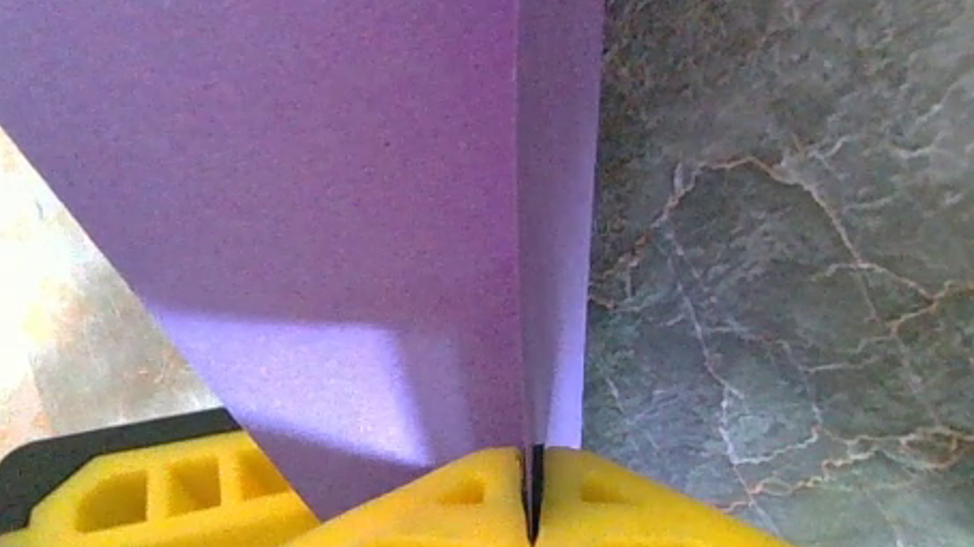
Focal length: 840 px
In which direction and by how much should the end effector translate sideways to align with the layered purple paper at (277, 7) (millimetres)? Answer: 29 to the left
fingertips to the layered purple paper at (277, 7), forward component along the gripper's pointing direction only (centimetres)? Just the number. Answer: 2.1
